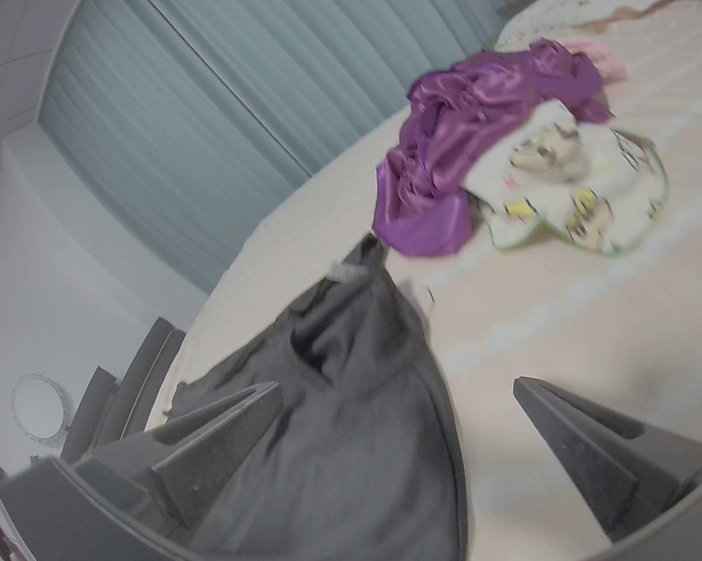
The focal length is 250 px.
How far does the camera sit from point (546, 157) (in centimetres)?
10.6

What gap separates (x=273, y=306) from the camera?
40.6 cm

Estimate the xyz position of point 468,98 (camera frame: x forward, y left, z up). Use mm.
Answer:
(214, -125, 202)

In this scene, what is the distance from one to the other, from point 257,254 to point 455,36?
1.523 metres

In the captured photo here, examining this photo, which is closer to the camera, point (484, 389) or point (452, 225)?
point (484, 389)

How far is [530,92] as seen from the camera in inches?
4.99

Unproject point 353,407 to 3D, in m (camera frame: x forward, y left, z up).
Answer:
(0.158, 0.000, -0.084)

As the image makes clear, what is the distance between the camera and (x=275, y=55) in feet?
3.493

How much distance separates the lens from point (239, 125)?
4.406ft

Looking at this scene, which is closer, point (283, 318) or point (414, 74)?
point (283, 318)

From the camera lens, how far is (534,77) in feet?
0.497

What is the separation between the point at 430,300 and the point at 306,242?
365 millimetres

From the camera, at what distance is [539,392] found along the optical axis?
65 mm

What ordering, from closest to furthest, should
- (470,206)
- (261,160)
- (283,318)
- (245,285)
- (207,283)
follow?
(470,206)
(283,318)
(245,285)
(261,160)
(207,283)

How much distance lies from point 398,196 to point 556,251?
164 mm

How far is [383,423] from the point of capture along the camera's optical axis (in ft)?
0.455

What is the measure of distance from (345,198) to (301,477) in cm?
49.4

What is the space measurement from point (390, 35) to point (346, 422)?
1611 millimetres

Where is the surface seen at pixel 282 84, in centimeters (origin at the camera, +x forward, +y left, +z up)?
(117.4, 43.2, 109.8)

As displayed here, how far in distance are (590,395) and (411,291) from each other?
0.488 feet

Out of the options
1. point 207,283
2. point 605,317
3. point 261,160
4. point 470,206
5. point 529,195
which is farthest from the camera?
point 207,283

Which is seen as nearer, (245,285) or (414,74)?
(245,285)

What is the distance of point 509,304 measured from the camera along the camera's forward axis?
0.136 meters
